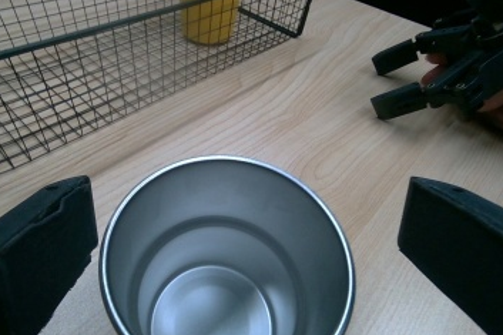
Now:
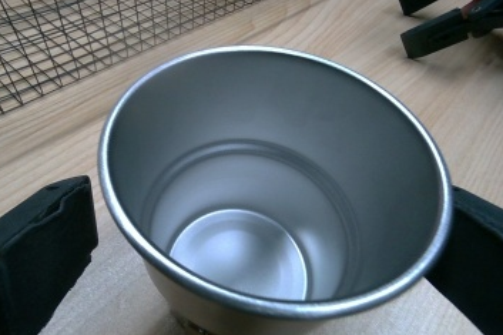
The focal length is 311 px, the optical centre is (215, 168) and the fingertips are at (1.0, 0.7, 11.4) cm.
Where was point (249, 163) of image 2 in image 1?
[224, 232]
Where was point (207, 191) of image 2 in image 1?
[189, 252]
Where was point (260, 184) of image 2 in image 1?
[233, 248]
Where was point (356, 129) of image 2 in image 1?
[303, 221]
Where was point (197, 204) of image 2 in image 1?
[180, 262]
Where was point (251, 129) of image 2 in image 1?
[224, 208]
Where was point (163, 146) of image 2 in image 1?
[150, 227]
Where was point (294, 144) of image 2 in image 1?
[258, 223]
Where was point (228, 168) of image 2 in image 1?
[207, 236]
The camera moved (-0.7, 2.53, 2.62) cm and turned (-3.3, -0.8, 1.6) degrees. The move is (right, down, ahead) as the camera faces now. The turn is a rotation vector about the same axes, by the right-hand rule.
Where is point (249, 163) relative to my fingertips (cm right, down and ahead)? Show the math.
Match in image 1: (224, 232)
Lens distortion: small
With the camera's turn undone = (224, 232) rotated by (3.3, 0.8, -1.6) degrees = (230, 213)
Disparity in y = 213 - 163 = 50 px
Pixels from centre = 213 - 168 = 45 px
Depth = (focal length × move down - pixels from centre × move ahead) / disparity = (311 × 2.53 - 45 × 2.62) / 50 = (786.83 - 117.9) / 50 = 668.93 / 50 = 13.4 cm
Right of the camera = (x - centre x) × depth / focal length = (249 - 215) × 13.4 / 311 = 1.5 cm
Down from the camera = (y - centre y) × depth / focal length = (163 - 168) × 13.4 / 311 = -0.2 cm
Offset = (right, down, depth) - fingertips = (1.5, -0.2, 13.4) - (1.0, 0.7, 11.4) = (0.5, -0.9, 2.0) cm
Between the fingers? no
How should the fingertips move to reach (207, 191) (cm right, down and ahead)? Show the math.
Match in image 1: (189, 252)
Lens distortion: small
With the camera's turn undone = (189, 252) rotated by (3.3, 0.8, -1.6) degrees = (196, 234)
Disparity in y = 234 - 191 = 43 px
Pixels from centre = 234 - 168 = 66 px
Depth = (focal length × move down - pixels from centre × move ahead) / disparity = (311 × 2.53 - 66 × 2.62) / 43 = (786.83 - 172.92) / 43 = 613.91 / 43 = 14.3 cm
Right of the camera = (x - centre x) × depth / focal length = (207 - 215) × 14.3 / 311 = -0.4 cm
Down from the camera = (y - centre y) × depth / focal length = (191 - 168) × 14.3 / 311 = 1.1 cm
Offset = (right, down, depth) - fingertips = (-0.4, 1.1, 14.3) - (1.0, 0.7, 11.4) = (-1.4, 0.4, 2.9) cm
Between the fingers? no
